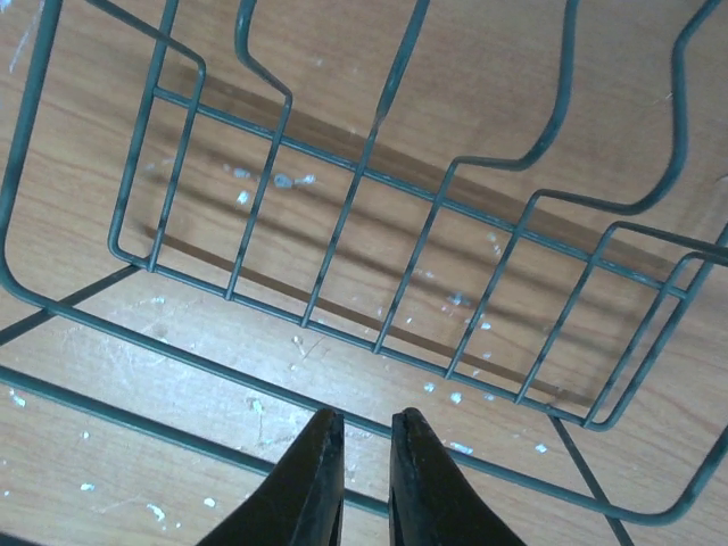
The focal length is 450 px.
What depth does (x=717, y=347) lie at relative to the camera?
179mm

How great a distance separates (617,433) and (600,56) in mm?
152

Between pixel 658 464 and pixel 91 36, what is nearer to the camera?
pixel 91 36

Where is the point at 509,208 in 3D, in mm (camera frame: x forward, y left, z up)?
(168, -55, 23)

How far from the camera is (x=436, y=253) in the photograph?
6.80 inches

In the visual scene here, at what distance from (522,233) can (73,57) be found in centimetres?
17.7

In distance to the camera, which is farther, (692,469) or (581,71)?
(692,469)

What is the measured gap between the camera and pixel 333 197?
16.9 cm

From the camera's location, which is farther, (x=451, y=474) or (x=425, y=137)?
(x=425, y=137)

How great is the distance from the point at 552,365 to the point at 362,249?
92 mm

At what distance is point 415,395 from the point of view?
0.19 metres

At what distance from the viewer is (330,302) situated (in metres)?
0.18

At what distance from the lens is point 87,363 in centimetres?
18.9

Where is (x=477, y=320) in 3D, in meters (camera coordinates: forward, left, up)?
(0.175, -0.045, -0.019)

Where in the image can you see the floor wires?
(364, 330)

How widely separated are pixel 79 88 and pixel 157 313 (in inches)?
3.53

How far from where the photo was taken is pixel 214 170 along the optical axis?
16.8cm

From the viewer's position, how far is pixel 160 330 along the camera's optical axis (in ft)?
0.60
